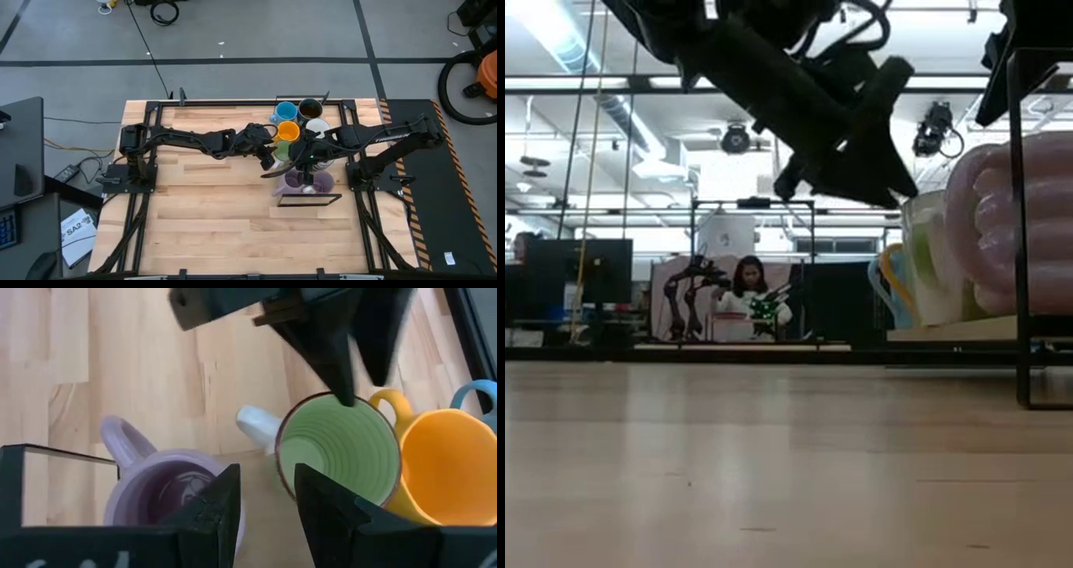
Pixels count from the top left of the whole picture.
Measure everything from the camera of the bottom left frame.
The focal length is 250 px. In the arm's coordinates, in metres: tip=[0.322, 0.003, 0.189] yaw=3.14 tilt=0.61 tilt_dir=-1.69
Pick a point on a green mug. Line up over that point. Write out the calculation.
Green mug: at (338, 456)
Spot straight below the gripper: (242, 486)
Error right in the image ≈ 0.078 m
Error up in the image ≈ 0.023 m
Image right, in the arm's axes = (cos(yaw), sin(yaw)) = (cos(3.14), sin(3.14)) = (-1.000, 0.002)
Image up, in the arm's axes = (-sin(yaw), cos(yaw)) = (-0.002, -1.000)
Move = error right × image right + error up × image up = 0.078 × (-1.000, 0.002) + 0.023 × (-0.002, -1.000) = (-0.078, -0.023) m
Goal = tip + move = (0.322, 0.003) + (-0.078, -0.023) = (0.244, -0.020) m
Length of the move = √((-0.078)² + (-0.023)²) = 0.081 m
Lined up before the move (within 0.02 m)? 0.081 ≥ 0.02, so no
